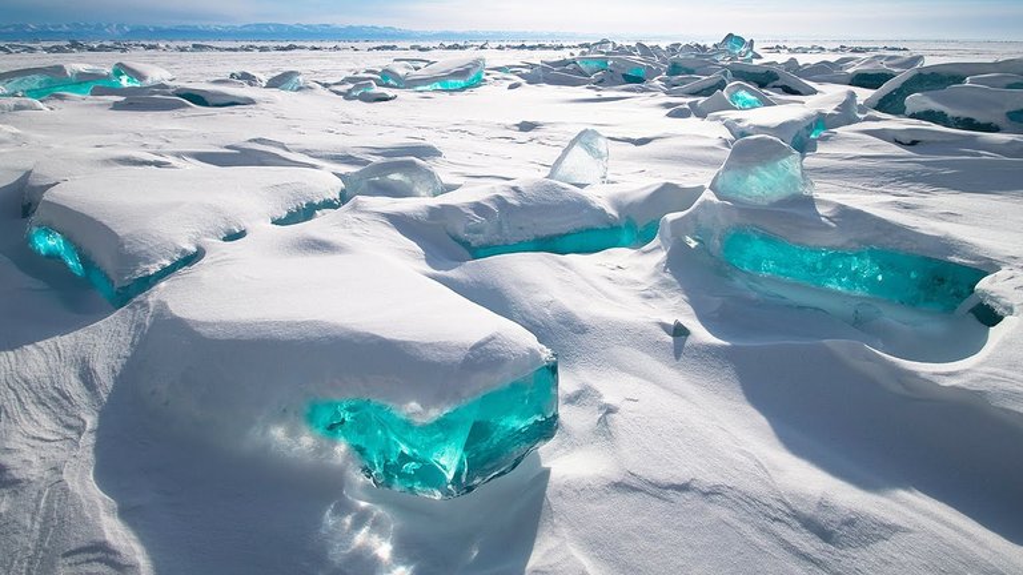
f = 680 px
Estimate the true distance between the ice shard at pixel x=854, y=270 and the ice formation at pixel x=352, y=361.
1.98 m
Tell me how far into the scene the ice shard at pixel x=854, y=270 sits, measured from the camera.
2.63 m
